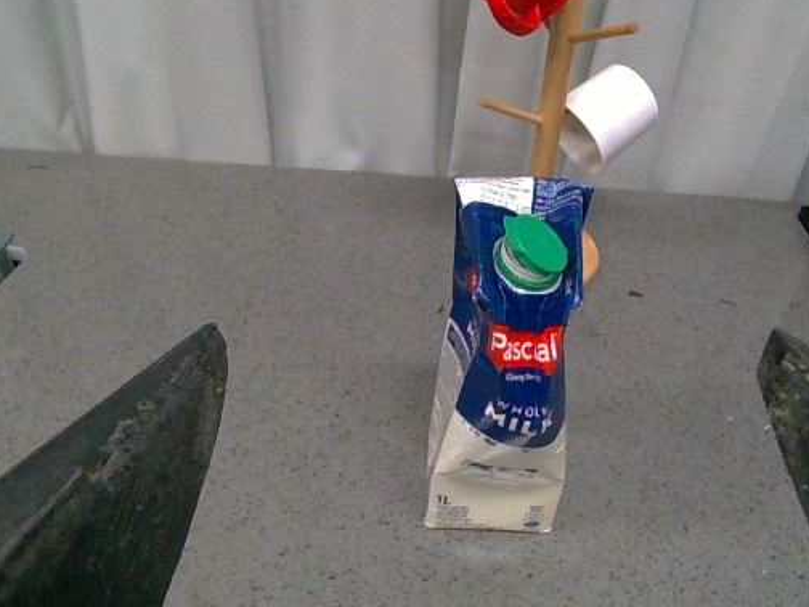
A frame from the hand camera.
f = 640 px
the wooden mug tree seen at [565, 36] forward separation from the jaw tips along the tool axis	405mm.
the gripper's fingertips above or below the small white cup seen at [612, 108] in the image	Below.
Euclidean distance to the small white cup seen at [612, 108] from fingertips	448mm.
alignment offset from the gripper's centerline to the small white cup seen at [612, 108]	138mm right and 103mm down.
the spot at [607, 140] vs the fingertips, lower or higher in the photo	Higher.
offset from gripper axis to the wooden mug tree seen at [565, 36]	93mm right and 45mm down.
